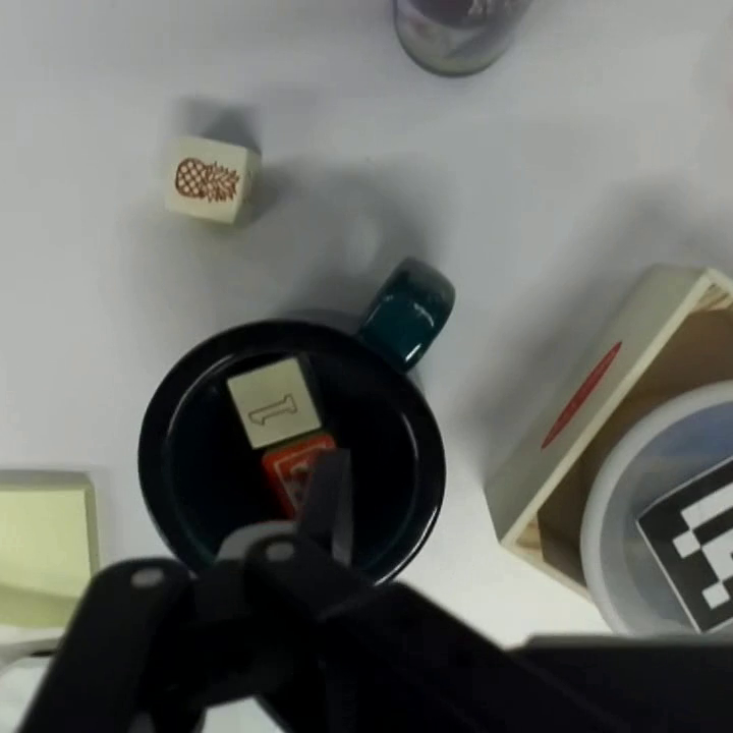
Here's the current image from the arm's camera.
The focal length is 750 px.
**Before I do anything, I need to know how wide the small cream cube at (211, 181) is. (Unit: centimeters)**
3.2 cm.

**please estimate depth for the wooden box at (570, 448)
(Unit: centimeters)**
28.0 cm.

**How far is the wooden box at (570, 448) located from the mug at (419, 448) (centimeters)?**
6.0 cm.

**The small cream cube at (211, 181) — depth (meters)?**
0.291 m.

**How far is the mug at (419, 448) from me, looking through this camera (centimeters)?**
26.0 cm.

